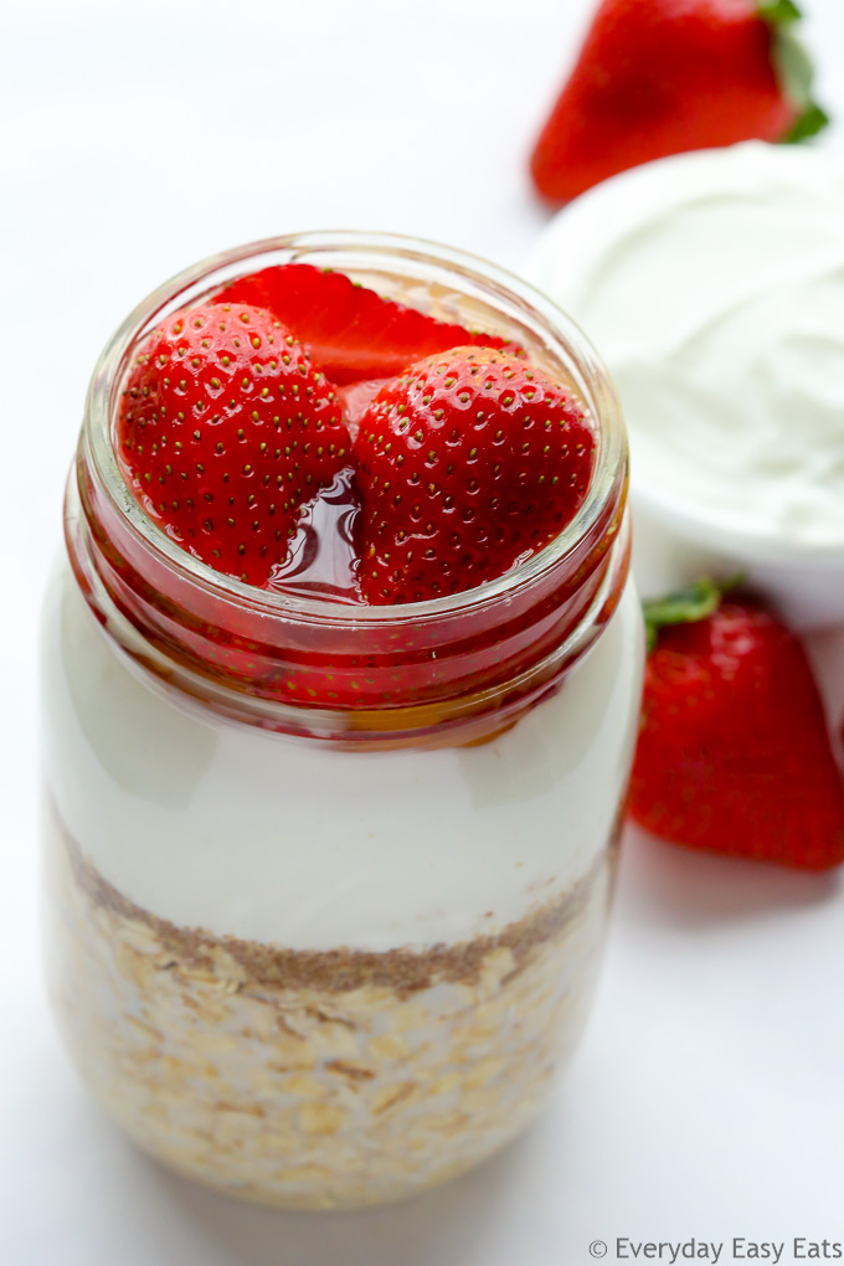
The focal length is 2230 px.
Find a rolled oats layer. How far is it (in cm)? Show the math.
Pixel: (317, 1041)
Edge pixels: (62, 1023), (567, 1050)
Apparent size = √((567 − 62)² + (1050 − 1023)²) = 506 px
Physical size ≈ 7.5 cm
Depth = focal length × physical size / apparent size = 2230 × 7.5 / 506 = 33.1 cm
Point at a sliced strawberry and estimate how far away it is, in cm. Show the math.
Pixel: (348, 322)
Edge pixels: (226, 287), (503, 344)
Apparent size = √((503 − 226)² + (344 − 287)²) = 283 px
Physical size ≈ 3.9 cm
Depth = focal length × physical size / apparent size = 2230 × 3.9 / 283 = 30.7 cm
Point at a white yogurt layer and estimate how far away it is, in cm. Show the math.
Pixel: (332, 804)
Edge pixels: (49, 788), (615, 814)
Apparent size = √((615 − 49)² + (814 − 788)²) = 567 px
Physical size ≈ 7.6 cm
Depth = focal length × physical size / apparent size = 2230 × 7.6 / 567 = 29.9 cm
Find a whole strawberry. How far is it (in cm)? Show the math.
Pixel: (228, 436)
Edge pixels: (207, 307), (253, 582)
Apparent size = √((253 − 207)² + (582 − 307)²) = 279 px
Physical size ≈ 3.6 cm
Depth = focal length × physical size / apparent size = 2230 × 3.6 / 279 = 28.8 cm
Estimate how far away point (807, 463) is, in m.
0.439
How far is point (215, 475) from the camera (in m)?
0.280
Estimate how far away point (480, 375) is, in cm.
28.3
